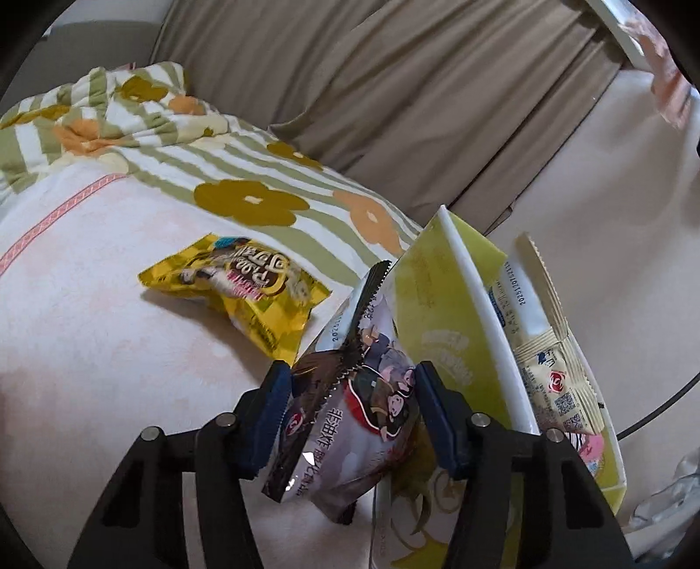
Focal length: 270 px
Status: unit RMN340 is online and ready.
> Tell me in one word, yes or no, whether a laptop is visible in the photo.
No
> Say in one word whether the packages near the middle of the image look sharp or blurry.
Sharp
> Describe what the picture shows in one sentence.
Two dark gripper jaws are around a dark purple snack package beside a yellow-green box holding more packages, with a yellow packet on a pale surface and a striped, flowered fabric behind.
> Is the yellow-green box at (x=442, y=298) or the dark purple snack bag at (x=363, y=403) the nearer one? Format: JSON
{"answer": "dark purple snack bag"}
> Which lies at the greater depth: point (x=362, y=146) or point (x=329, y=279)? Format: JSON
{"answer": "point (x=362, y=146)"}
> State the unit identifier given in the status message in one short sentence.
The unit identifier is RMN340.
